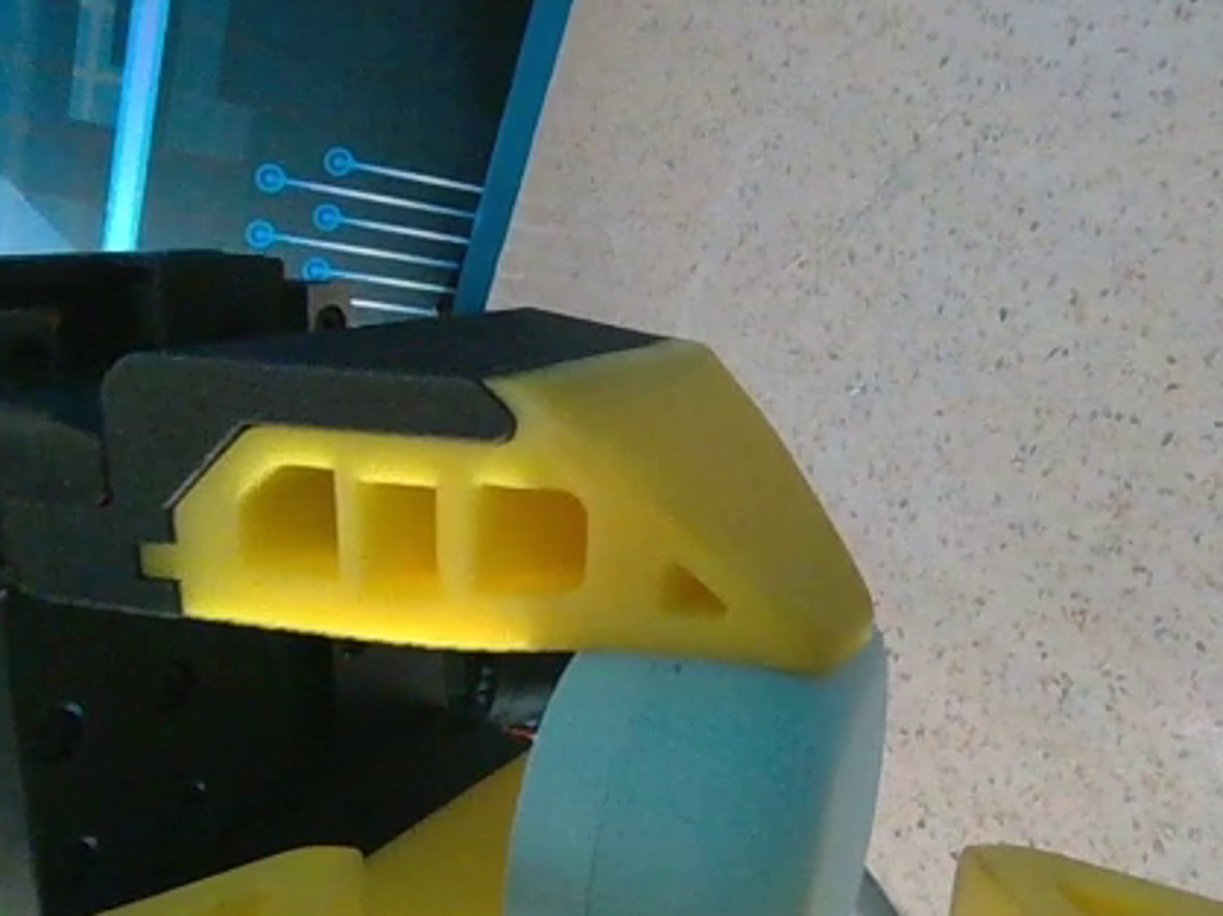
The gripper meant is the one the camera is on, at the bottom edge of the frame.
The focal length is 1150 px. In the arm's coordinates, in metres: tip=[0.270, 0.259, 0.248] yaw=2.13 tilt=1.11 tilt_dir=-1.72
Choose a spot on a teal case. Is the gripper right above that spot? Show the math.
Teal case: pixel (683, 861)
Spot straight below the gripper: (659, 902)
Offset right in the image ≈ 0.004 m
Offset up in the image ≈ 0.003 m
Image right, in the arm's axes = (cos(yaw), sin(yaw)) = (cos(2.13), sin(2.13)) = (-0.531, 0.848)
Image up, in the arm's axes = (-sin(yaw), cos(yaw)) = (-0.848, -0.531)
Move = offset right * image right + offset up * image up = 0.004 * (-0.531, 0.848) + 0.003 * (-0.848, -0.531) = (-0.005, 0.002) m
Target = tip + move = (0.270, 0.259) + (-0.005, 0.002) = (0.265, 0.261) m
Distance to move = sqrt((-0.005)^2 + 0.002^2) = 0.005 m
Lined up (within 0.02 m)? 0.005 < 0.02, so yes
